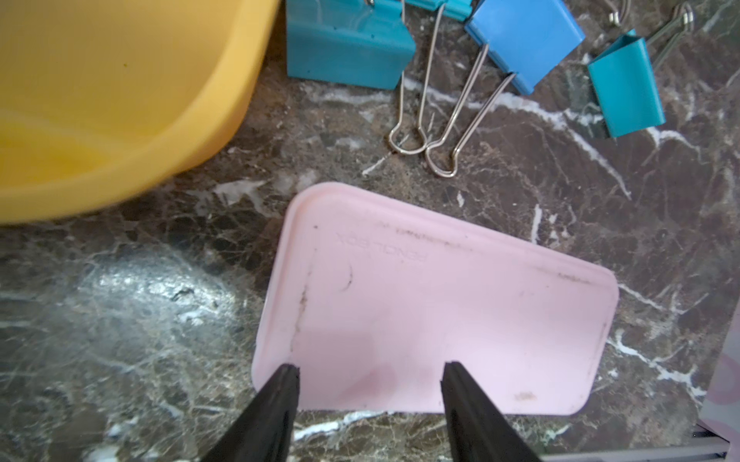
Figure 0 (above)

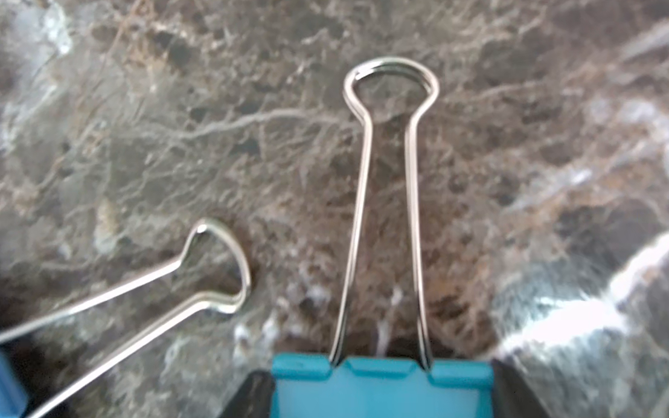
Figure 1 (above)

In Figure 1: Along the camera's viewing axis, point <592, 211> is 8.9 cm out.
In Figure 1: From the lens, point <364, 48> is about 9.2 cm away.
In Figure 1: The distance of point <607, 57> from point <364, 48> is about 5.5 cm.
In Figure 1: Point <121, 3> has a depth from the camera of 10.1 cm.
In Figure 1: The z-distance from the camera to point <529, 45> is 8.6 cm.
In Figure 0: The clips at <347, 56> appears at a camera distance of 10.5 cm.
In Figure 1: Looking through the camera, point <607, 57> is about 8.3 cm away.
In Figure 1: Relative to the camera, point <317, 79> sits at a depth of 9.6 cm.
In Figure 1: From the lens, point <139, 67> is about 10.3 cm away.
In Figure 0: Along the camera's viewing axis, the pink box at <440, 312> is 11.9 cm out.
